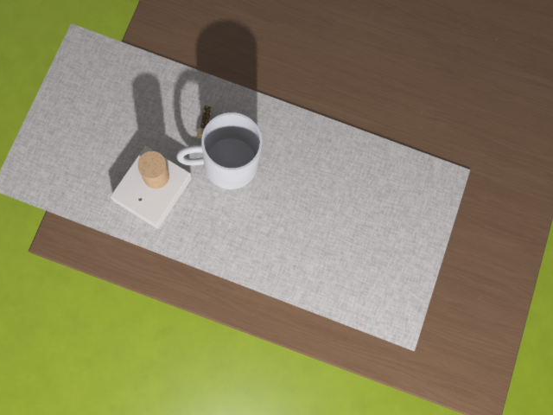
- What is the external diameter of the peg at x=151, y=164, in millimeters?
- 38 millimetres
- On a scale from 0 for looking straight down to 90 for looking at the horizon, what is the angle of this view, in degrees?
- 13 deg
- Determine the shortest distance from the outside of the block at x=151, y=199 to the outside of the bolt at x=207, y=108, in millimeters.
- 57 millimetres
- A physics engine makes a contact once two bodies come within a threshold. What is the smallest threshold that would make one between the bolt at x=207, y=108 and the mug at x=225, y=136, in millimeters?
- 8 millimetres
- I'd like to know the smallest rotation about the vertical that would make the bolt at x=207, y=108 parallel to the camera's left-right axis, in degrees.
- 82 deg
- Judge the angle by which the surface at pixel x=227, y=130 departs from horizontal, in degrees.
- 90 deg
